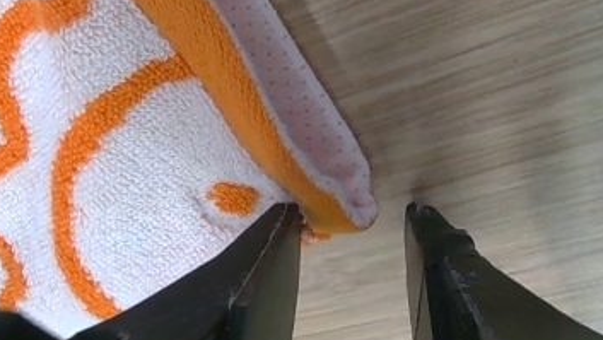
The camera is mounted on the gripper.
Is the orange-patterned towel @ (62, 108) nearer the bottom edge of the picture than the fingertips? no
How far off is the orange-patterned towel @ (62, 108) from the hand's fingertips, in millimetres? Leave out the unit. 67
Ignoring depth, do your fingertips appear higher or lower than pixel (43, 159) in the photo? lower
